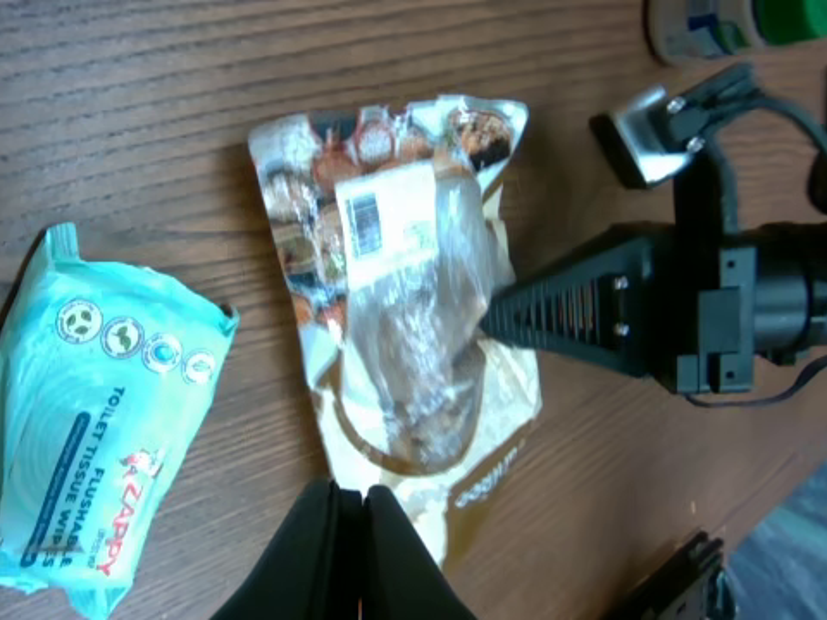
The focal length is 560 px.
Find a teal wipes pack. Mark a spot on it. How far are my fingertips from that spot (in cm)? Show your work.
Where the fingertips would meet: at (349, 509), depth ≈ 9.5 cm
Teal wipes pack: at (116, 338), depth ≈ 18.6 cm
Ahead = object depth − fingertip depth = 18.6 − 9.5 = 9.1 cm
Right of the fingertips ≈ -7.9 cm
Down from the fingertips ≈ -2.5 cm
Total distance = √(ahead² + right² + down²) = √(9.1² + (-7.9)² + (-2.5)²) = 12.3 cm
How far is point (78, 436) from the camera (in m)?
0.183
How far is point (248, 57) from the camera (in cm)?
21.8
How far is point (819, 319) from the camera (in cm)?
23.4
